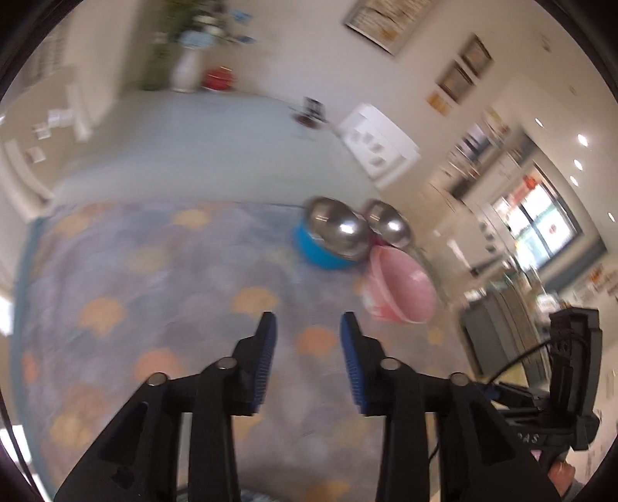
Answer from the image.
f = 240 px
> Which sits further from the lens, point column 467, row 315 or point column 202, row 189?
point column 467, row 315
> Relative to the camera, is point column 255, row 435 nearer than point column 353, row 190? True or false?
true
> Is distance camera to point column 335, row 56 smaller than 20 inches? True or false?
false
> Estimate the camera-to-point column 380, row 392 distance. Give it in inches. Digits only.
2.8
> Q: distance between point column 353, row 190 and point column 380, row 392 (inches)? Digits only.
21.9
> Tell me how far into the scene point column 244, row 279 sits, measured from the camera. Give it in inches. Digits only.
11.7
